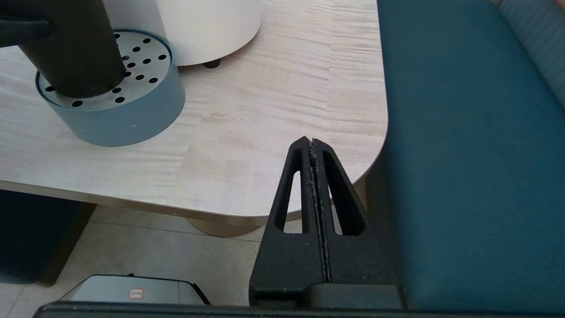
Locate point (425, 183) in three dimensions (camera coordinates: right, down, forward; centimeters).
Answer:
(30.9, 5.3, 61.7)

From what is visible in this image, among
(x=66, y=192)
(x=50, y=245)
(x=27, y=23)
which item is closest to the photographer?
(x=27, y=23)

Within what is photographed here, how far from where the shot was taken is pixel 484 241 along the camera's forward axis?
21.64 inches

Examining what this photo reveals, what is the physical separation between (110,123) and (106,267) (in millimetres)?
924

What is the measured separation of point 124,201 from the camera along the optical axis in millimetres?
245

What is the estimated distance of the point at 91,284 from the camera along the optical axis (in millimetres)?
725

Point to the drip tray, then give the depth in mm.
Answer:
(132, 119), 253 mm

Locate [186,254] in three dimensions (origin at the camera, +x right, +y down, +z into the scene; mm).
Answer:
(-335, 326, 980)

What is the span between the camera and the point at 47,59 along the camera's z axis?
8.47 inches

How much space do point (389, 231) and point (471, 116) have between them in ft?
1.275

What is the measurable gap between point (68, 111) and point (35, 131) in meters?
0.085

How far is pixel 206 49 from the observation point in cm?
31.8

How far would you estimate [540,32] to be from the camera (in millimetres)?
895

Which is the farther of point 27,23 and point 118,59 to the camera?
point 118,59

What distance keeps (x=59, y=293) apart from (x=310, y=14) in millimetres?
1101

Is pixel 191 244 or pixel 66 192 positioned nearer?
pixel 66 192

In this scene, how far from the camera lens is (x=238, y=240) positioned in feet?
3.324

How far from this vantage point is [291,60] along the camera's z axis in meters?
0.358
